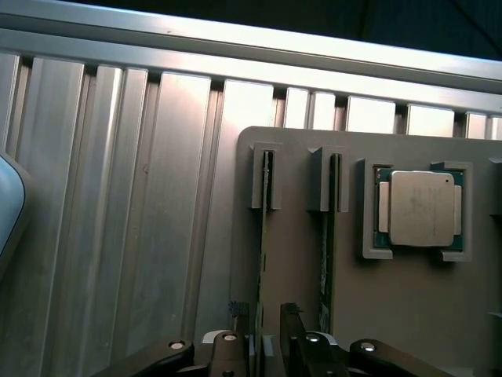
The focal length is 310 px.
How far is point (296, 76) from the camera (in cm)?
19.8
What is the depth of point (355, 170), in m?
0.187
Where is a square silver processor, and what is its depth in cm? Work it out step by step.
Pixel: (422, 195)
Endpoints: (421, 247), (423, 171)
Span in pixels = √((423 − 421)² + (247 − 171)²) = 76 px
Physical span ≈ 4.3 cm
Depth = focal length × physical span ÷ span in pixels = 310 × 4.3 ÷ 76 = 17.5 cm
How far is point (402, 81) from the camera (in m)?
0.202
